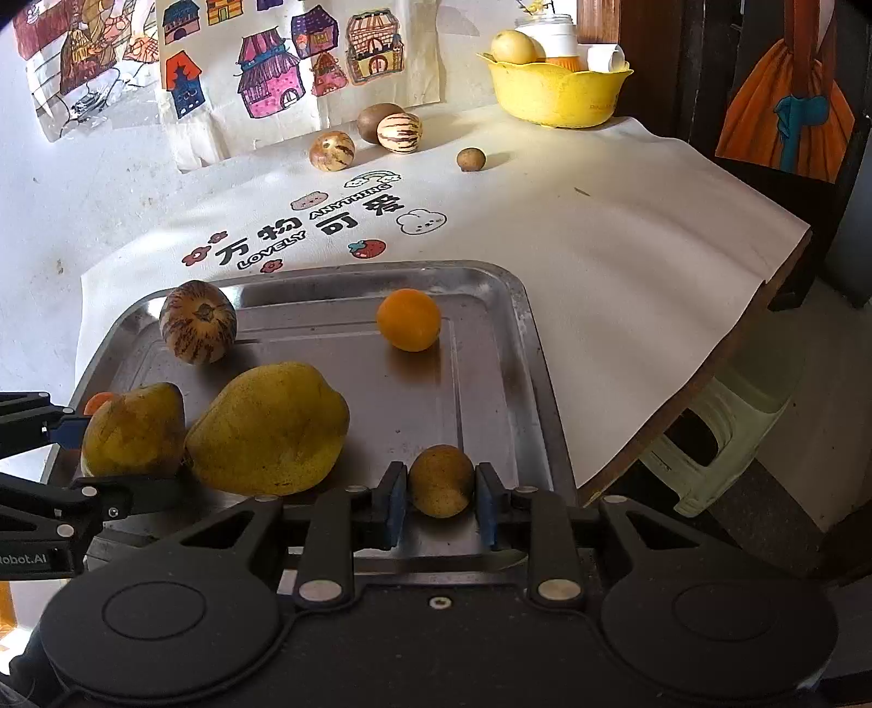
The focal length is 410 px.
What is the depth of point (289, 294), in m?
0.260
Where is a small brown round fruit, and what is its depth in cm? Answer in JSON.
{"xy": [440, 480], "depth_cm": 13.4}
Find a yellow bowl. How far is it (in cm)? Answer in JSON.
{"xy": [556, 93], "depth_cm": 39.5}
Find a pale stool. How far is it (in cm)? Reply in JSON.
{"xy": [720, 436], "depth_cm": 56.6}
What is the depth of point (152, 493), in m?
0.137
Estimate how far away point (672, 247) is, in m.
0.279
